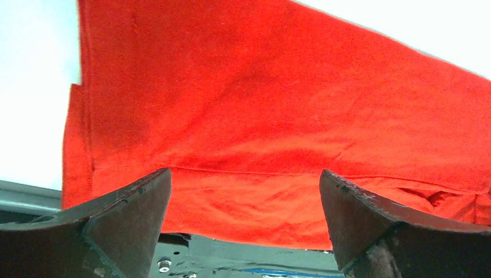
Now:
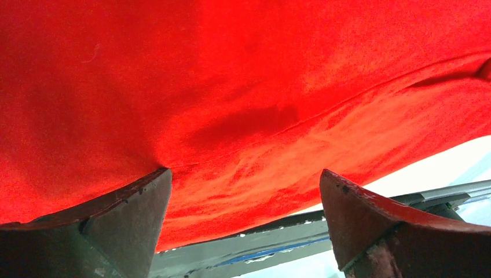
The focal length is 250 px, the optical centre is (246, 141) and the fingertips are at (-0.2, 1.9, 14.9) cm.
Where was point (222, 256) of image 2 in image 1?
[247, 263]
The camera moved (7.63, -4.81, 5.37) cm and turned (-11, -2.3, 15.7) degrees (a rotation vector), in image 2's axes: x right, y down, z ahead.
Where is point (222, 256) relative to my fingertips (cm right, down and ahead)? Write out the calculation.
Same point in image 1: (247, 263)
Lens distortion: small
With the camera's turn undone = (247, 263) rotated by (11, 2.3, -15.7) degrees = (281, 203)
Shift in x = 281 − 222 = 59 px
Pixels from centre = 281 − 246 = 35 px
Depth = (focal length × move right − pixels from centre × move ahead) / shift = (250 × 7.63 − 35 × 5.37) / 59 = (1907.5 − 187.95) / 59 = 1719.55 / 59 = 29.1 cm
Right of the camera ≈ -2.9 cm
Down from the camera ≈ 13.6 cm
Offset = (right, down, depth) − fingertips = (-2.9, 13.6, 29.1) − (-0.2, 1.9, 14.9) = (-2.7, 11.7, 14.2) cm
Is that point where the fingertips would close? no
